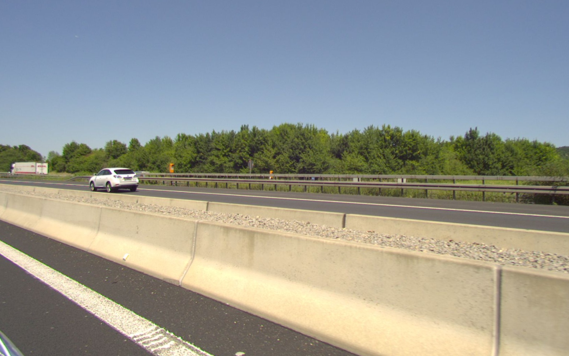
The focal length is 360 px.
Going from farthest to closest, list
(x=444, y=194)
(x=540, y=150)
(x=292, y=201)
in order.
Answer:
1. (x=540, y=150)
2. (x=444, y=194)
3. (x=292, y=201)

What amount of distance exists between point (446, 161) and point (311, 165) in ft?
82.5

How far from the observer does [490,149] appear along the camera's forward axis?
6390cm

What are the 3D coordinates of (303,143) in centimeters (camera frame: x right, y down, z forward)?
(382, -672, 7198)

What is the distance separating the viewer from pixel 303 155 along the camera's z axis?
7145cm

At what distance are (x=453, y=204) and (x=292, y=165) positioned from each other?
5745 centimetres

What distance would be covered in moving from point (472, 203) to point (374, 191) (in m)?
6.66

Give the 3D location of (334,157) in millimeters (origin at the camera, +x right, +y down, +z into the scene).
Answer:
(10110, -3986, 72311)

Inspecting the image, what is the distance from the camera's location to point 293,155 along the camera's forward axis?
236 feet

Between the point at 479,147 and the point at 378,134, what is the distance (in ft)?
58.4

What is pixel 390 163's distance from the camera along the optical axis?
63927mm

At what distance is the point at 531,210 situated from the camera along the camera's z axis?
12.7 meters

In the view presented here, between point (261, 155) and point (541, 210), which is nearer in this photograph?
point (541, 210)

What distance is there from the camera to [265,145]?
246ft

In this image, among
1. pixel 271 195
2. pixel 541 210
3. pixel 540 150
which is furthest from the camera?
pixel 540 150

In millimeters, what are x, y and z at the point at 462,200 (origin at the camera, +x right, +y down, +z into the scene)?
(8389, 1028, 16909)

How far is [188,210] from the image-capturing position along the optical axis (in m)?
8.57

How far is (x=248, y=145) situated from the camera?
7712 cm

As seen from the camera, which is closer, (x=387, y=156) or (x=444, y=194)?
(x=444, y=194)

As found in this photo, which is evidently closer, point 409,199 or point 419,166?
point 409,199

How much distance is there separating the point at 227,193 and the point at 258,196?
3766 millimetres

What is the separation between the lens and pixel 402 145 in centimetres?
6665

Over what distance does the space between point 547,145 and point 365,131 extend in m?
35.8
